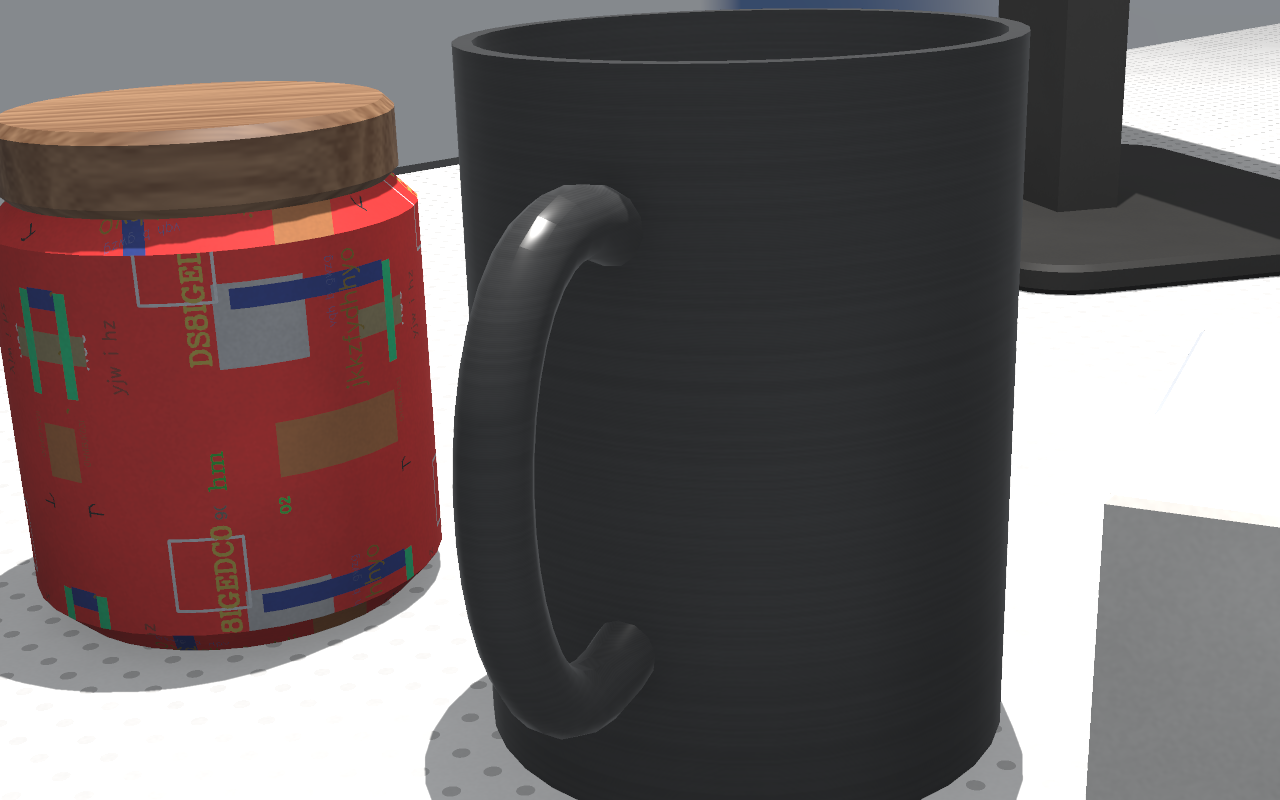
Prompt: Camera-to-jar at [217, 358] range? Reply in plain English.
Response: From the viewpoint of this photo, the jar at [217, 358] is 27.8 cm away.

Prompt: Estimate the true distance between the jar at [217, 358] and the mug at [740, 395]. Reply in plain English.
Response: As the crow flies, the jar at [217, 358] to the mug at [740, 395] is 10.6 cm.

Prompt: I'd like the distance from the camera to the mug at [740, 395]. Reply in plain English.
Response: The camera sees the mug at [740, 395] at a depth of 21.8 cm.

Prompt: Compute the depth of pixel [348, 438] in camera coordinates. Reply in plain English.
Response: From the lens, pixel [348, 438] is about 29.5 cm away.

